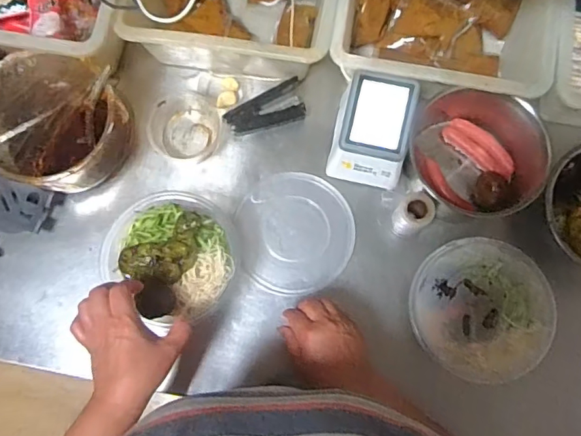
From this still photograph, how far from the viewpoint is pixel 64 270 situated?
0.684m

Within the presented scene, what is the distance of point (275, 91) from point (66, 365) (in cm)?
47.0

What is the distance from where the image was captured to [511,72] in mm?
706

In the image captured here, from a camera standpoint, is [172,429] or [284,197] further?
[284,197]

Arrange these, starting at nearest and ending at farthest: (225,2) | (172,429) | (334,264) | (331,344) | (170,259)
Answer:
1. (172,429)
2. (331,344)
3. (170,259)
4. (334,264)
5. (225,2)

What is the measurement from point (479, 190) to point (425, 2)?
0.280m

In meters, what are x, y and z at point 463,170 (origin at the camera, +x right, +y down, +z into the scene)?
(0.251, -0.069, 0.713)

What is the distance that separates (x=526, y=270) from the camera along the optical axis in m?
0.599

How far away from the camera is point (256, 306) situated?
0.667 metres

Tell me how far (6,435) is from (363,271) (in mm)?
1312

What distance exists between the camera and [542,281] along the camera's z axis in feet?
1.955

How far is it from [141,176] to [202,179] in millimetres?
90

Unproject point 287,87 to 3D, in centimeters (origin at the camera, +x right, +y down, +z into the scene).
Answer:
(-0.4, -18.6, 70.0)

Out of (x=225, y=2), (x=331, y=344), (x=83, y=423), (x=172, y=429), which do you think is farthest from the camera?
(x=225, y=2)

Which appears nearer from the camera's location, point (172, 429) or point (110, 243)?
point (172, 429)

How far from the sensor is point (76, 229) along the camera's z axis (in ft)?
2.297

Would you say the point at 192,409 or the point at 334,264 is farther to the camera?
the point at 334,264

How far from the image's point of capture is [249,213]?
2.258 feet

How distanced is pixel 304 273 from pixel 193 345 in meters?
0.177

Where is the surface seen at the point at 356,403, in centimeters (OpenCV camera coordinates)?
(5.4, 15.4, 40.8)

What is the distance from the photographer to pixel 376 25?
0.731 m

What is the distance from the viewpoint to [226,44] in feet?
2.121

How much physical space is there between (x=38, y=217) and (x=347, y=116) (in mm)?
441
